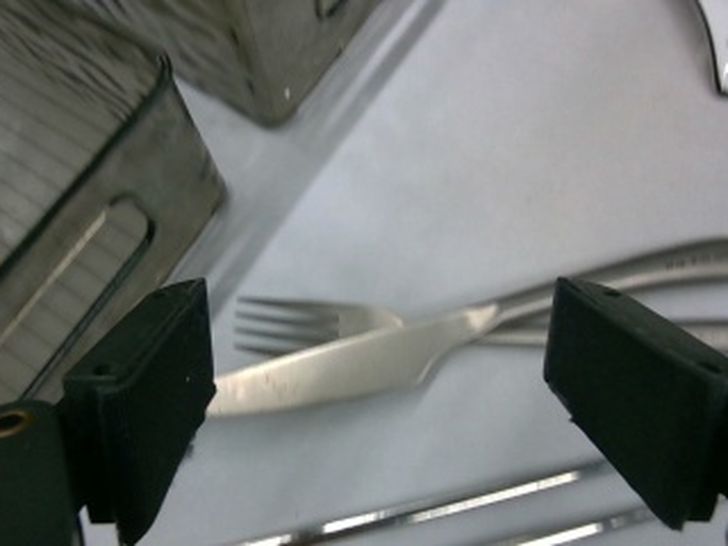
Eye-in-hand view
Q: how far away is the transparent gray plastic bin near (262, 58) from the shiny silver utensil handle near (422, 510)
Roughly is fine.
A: roughly 164 mm
